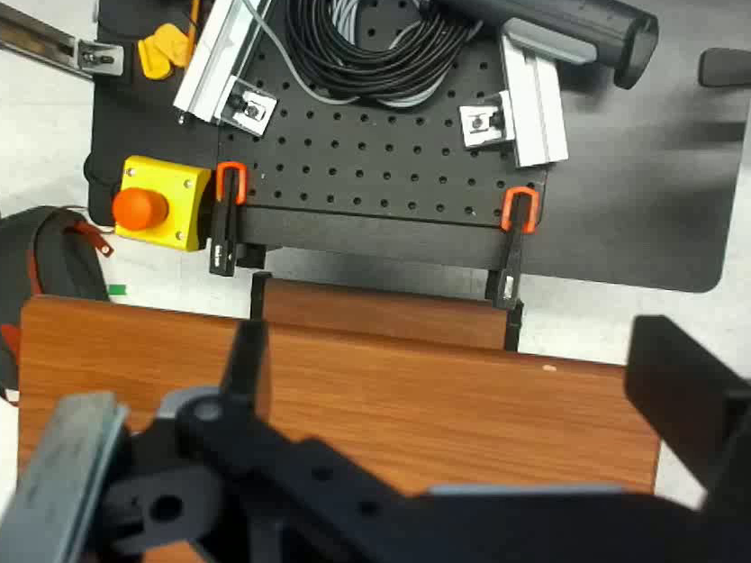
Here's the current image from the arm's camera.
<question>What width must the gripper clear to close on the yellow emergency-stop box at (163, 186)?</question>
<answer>~7.4 centimeters</answer>
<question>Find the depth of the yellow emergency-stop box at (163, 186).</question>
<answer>~60.4 centimeters</answer>
